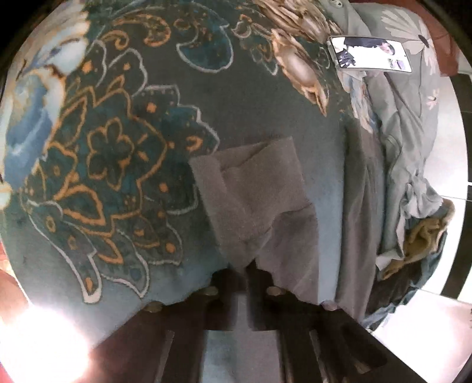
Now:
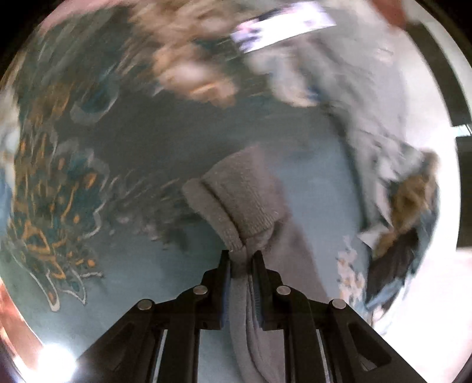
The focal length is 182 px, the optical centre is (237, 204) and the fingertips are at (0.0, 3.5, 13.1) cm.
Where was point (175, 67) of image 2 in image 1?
[287, 55]
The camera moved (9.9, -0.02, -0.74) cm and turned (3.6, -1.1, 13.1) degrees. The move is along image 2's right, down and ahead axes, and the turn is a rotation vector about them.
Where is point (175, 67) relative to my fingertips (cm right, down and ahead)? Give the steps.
Match in image 1: (287, 55)
Lens distortion: too large to triangulate
Estimated depth ≈ 16.9 cm
Right of the camera ≈ -7.9 cm
Down from the camera ≈ -17.2 cm
Offset = (right, down, depth) − fingertips = (-7.9, -17.2, 16.9) − (0.0, 3.5, 13.1) = (-7.9, -20.7, 3.8) cm
Is that point where the fingertips would close? no
